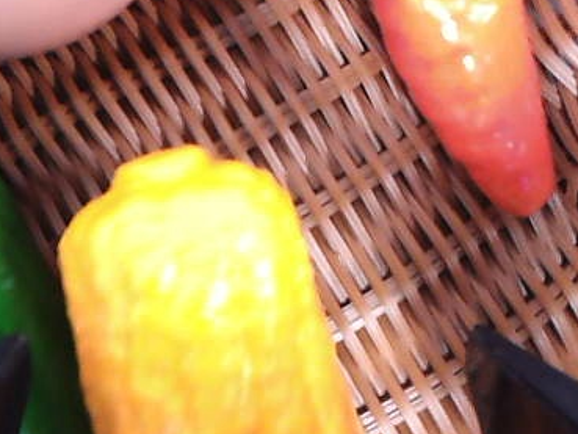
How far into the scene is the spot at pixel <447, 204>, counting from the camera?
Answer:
The spot at pixel <447, 204> sits about 6.3 in away.
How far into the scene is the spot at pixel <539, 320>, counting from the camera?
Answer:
The spot at pixel <539, 320> sits about 6.3 in away.
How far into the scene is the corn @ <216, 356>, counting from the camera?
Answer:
The corn @ <216, 356> sits about 4.2 in away.
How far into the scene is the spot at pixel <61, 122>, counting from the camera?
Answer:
The spot at pixel <61, 122> sits about 6.3 in away.
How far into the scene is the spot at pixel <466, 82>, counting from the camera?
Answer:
The spot at pixel <466, 82> sits about 5.4 in away.
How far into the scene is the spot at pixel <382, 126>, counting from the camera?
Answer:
The spot at pixel <382, 126> sits about 6.3 in away.
